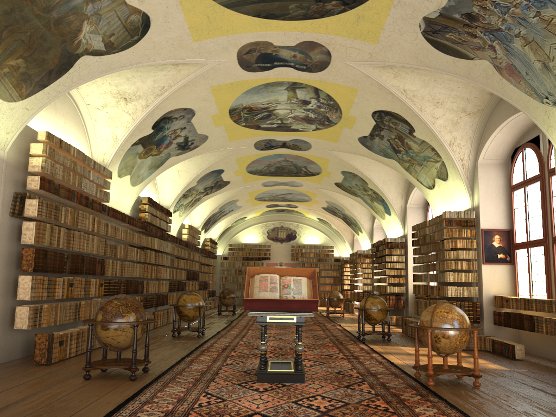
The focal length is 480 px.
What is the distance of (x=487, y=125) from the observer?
43.5 ft

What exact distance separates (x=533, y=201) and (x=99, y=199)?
38.0 ft

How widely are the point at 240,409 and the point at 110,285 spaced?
28.9 ft

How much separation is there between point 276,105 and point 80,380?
413 inches

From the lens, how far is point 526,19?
8.17 meters

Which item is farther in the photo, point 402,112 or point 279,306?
point 402,112

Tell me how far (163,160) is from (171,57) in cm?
630

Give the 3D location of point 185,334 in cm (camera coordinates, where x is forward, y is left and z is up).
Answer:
(1586, 305, -382)

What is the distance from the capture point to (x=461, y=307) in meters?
13.3

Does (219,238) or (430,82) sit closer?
(430,82)

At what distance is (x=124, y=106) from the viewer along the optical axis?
43.7ft

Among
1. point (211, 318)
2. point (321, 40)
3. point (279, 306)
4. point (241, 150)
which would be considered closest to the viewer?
point (279, 306)

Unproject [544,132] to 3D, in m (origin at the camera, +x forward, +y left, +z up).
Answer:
(9.74, -5.40, 1.73)

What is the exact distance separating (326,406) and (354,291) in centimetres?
3059

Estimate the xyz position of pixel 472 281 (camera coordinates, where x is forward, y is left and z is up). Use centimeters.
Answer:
(1344, -542, -177)

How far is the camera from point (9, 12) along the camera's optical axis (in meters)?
7.71

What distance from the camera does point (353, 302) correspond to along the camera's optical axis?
3703 centimetres

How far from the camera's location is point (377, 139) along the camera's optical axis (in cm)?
1676

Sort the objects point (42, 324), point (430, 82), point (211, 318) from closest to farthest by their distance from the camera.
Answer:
point (42, 324), point (430, 82), point (211, 318)

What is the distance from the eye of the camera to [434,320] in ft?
27.5

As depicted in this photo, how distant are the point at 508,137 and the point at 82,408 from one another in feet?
39.6

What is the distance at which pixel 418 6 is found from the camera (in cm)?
932
